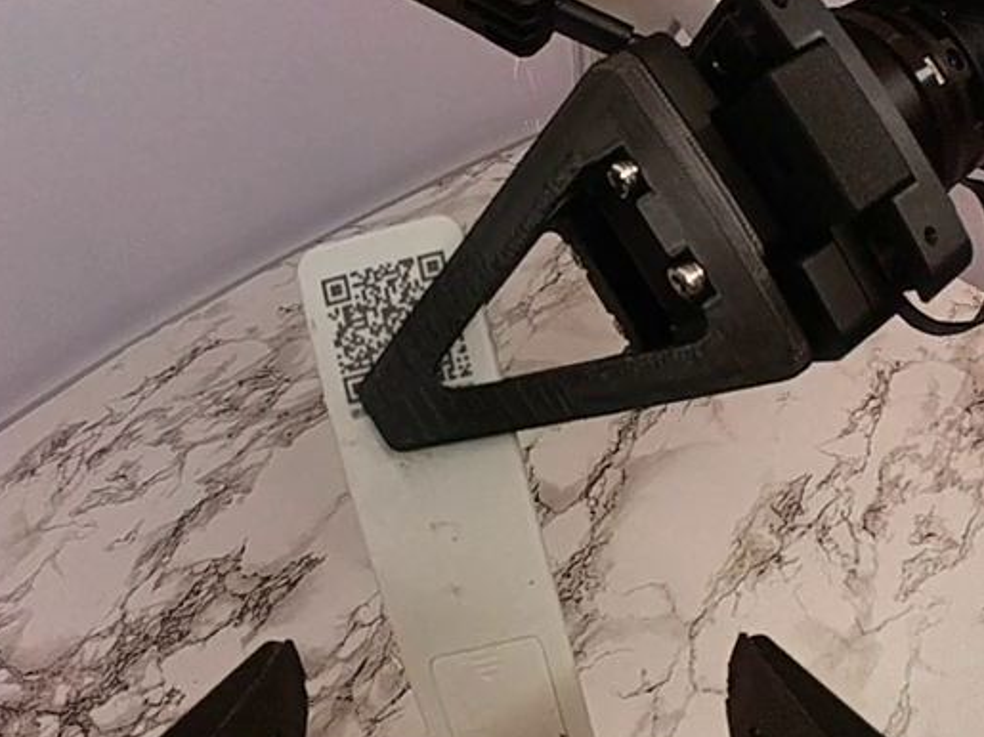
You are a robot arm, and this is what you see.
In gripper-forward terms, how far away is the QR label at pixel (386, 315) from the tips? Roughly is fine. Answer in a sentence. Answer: The fingertips would come level with the QR label at pixel (386, 315) after a forward move of 51 mm.
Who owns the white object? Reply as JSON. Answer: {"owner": null, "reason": "can't tell from the photo"}
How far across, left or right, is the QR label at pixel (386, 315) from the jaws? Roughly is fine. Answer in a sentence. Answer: The TCP must translate sideways to align with the QR label at pixel (386, 315), by 25 mm to the left.
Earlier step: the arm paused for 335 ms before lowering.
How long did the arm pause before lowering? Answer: 335 ms
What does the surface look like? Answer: It is a pale surface with a dark-veined marble pattern.
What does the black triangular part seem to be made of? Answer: Black plastic, possibly 3D-printed
